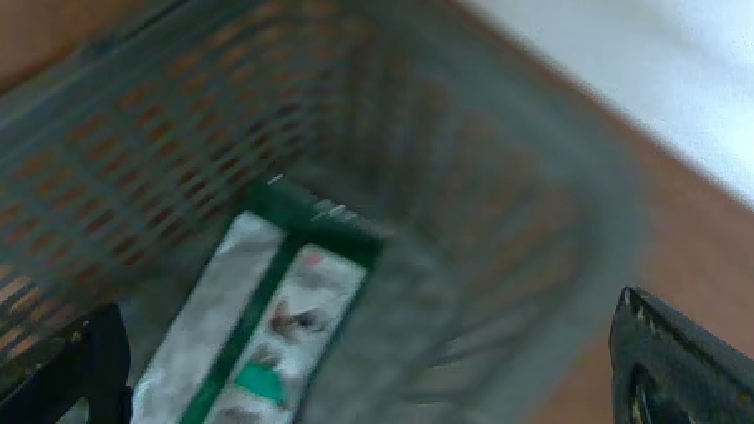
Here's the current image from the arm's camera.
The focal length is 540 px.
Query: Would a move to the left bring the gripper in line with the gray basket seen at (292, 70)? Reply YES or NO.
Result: YES.
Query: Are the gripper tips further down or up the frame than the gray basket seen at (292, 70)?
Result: Down.
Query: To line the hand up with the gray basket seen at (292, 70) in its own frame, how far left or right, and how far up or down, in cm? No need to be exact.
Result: 5 to the left, 7 down
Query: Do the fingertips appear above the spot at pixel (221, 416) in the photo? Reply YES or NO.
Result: YES.
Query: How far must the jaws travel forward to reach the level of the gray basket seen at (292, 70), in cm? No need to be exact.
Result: 35
